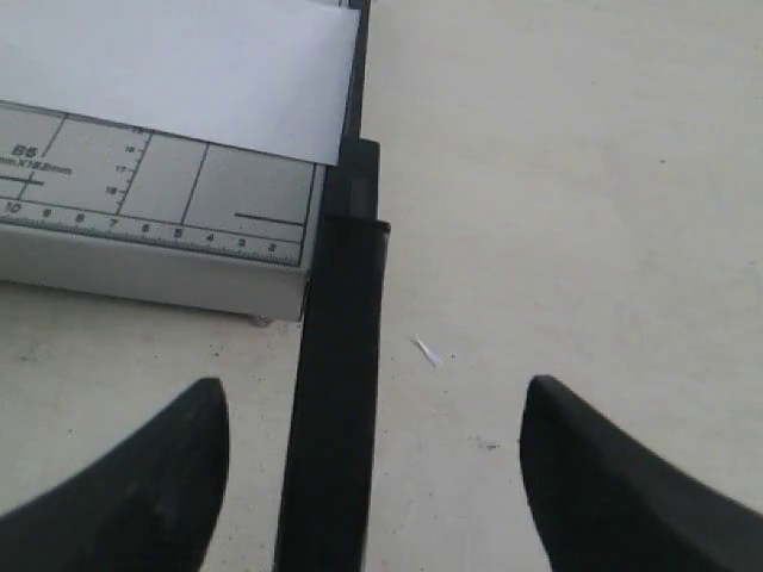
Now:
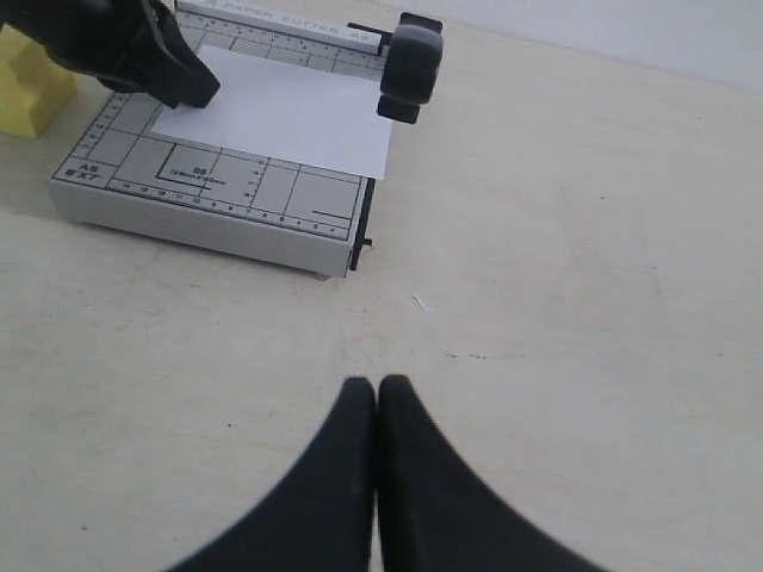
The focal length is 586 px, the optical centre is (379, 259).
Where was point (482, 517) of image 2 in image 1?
on the gripper
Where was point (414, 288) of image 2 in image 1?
[413, 327]
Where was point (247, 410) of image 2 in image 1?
out of view
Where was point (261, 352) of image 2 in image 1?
hidden
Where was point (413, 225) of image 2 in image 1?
[401, 220]
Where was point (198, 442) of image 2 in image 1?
out of view
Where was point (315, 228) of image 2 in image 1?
[240, 245]
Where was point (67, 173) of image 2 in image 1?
out of view
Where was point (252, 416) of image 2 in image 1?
out of view
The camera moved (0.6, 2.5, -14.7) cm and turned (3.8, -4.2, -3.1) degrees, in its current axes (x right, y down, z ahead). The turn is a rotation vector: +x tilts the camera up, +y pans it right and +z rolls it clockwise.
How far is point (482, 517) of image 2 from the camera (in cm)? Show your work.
In image 1: it moves with the camera, so can't triangulate
Depth ~ 7.0 cm
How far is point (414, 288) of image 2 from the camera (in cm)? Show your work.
In image 1: (413, 327)
Lens distortion: small
Corrected for the turn = (413, 327) rotated by (-3.8, 4.2, 3.1) degrees = (452, 370)
Shift in y = 370 - 288 = 82 px
Pixels from centre = 370 - 259 = 111 px
Depth = (focal length * move down - pixels from centre * move ahead) / shift = (586 * 2.5 - 111 * (-14.7)) / 82 = (1465 - (-1631.7)) / 82 = 3096.7 / 82 = 37.8 cm
